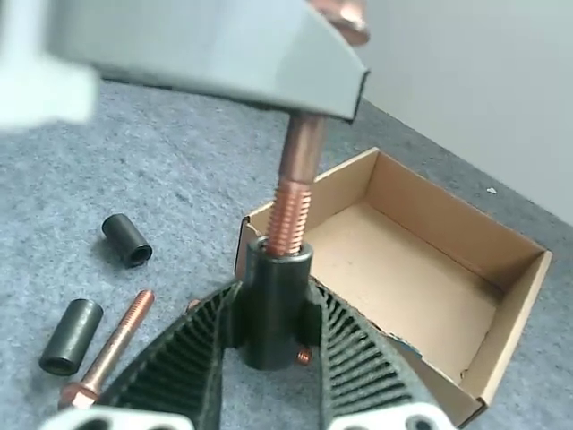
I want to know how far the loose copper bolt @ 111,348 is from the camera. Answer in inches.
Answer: 7.9 inches
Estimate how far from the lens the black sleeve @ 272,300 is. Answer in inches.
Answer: 4.2 inches
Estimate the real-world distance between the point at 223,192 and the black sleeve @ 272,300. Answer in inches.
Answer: 9.1 inches
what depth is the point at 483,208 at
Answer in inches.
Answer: 15.8 inches
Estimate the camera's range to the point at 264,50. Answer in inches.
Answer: 2.6 inches
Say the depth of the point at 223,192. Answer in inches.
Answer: 13.0 inches
